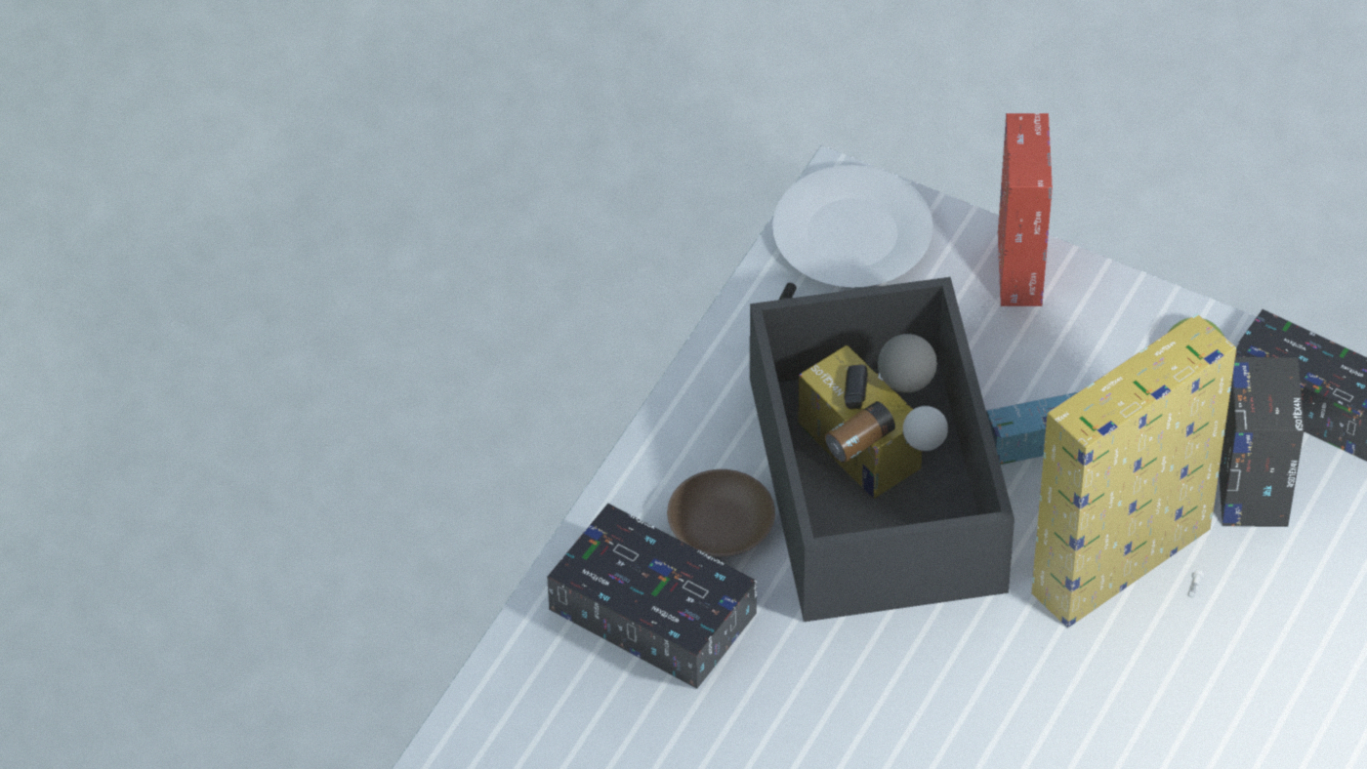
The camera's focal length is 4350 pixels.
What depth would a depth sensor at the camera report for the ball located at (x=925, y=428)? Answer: 4.16 m
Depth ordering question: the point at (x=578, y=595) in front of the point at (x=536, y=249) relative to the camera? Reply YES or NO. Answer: YES
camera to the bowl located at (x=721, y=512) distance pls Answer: 4.24 m
